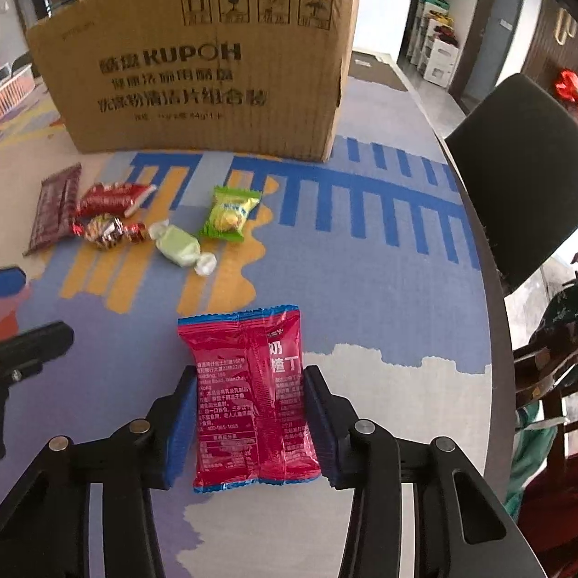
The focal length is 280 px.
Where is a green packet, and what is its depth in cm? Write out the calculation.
Pixel: (233, 205)
Endpoints: (211, 207), (247, 219)
Span in pixels = sqrt((247 - 211)^2 + (219 - 207)^2) = 38 px
Physical span ≈ 2.2 cm
Distance = focal length * physical span / span in pixels = 280 * 2.2 / 38 = 16.2 cm
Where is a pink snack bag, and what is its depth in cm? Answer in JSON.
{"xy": [253, 431], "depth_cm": 10.3}
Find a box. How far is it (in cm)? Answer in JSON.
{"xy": [144, 64], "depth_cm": 13.0}
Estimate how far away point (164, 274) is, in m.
0.16
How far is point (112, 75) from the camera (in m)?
0.14
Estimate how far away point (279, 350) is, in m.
0.12
